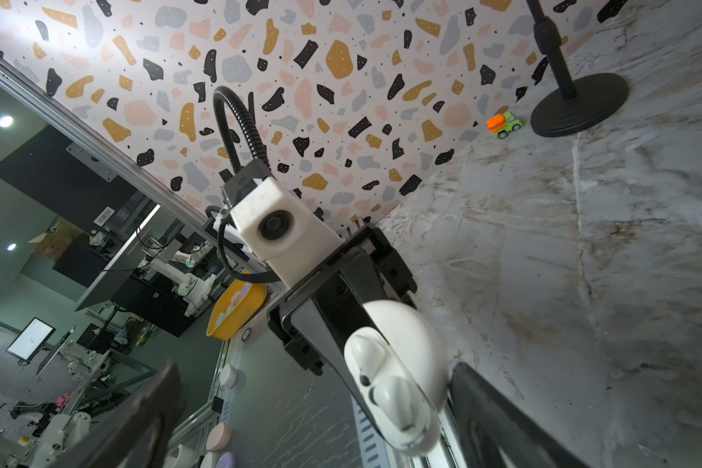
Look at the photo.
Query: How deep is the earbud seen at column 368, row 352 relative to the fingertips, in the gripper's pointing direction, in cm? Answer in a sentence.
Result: The approach-axis offset between the TCP and the earbud seen at column 368, row 352 is 2.0cm.
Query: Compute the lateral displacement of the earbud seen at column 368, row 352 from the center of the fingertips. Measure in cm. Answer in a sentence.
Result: The sideways correction needed to align the end effector with the earbud seen at column 368, row 352 is 2.4cm to the right.
